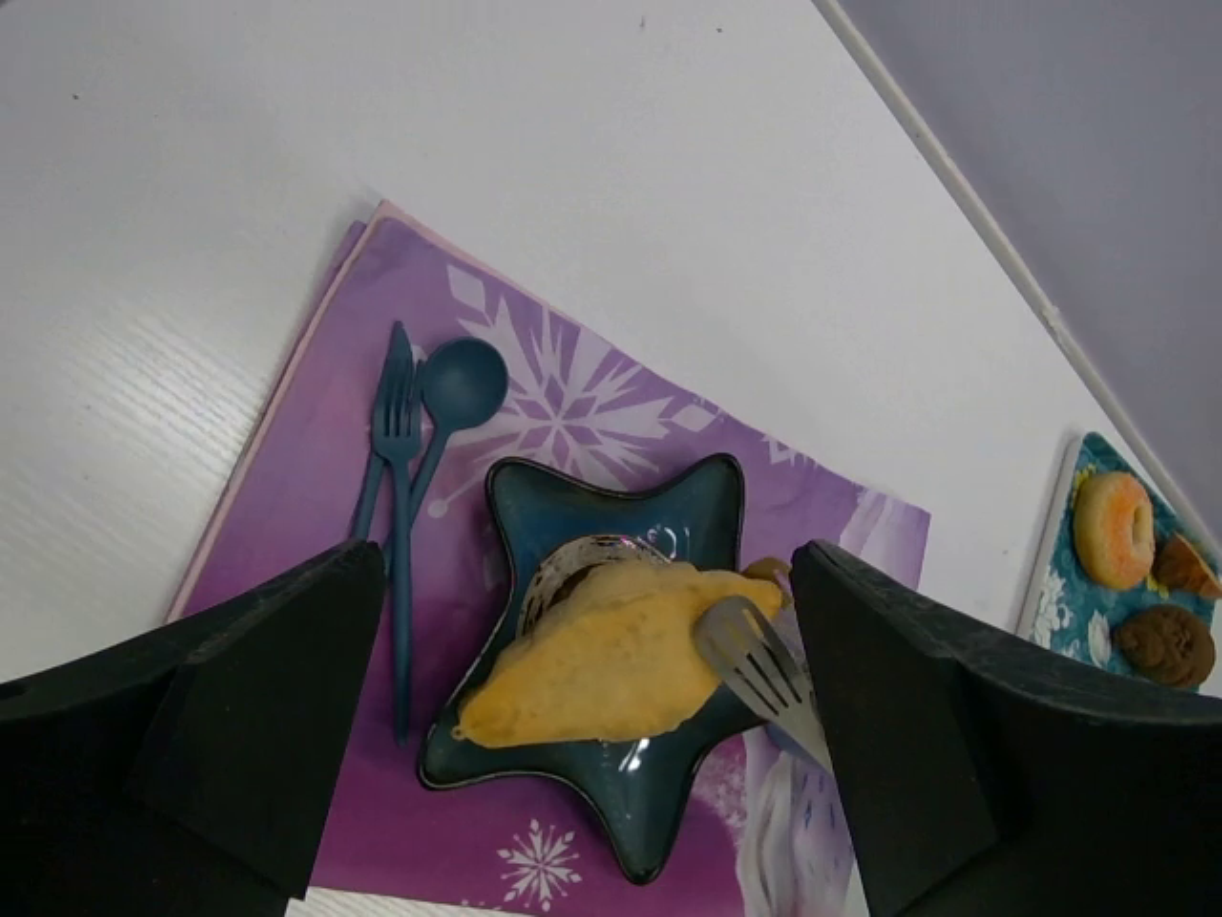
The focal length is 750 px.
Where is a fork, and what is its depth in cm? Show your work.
Position in the image: (396, 402)
Opposite edges: (397, 323), (397, 744)
Span in the image = 744 - 323 = 421 px
Actual span ≈ 19.4 cm
Distance from the camera = focal length * actual span / span in the image = 750 * 19.4 / 421 = 34.6 cm
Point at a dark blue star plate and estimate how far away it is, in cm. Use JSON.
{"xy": [634, 782], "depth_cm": 37.7}
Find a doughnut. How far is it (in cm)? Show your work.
Position in the image: (1114, 514)
Opposite edges: (1114, 472), (1114, 587)
Span in the image = 587 - 472 = 115 px
Actual span ≈ 9.4 cm
Distance from the camera = focal length * actual span / span in the image = 750 * 9.4 / 115 = 61.3 cm
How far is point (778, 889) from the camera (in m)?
0.441
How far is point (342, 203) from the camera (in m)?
0.347
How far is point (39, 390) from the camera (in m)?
0.286
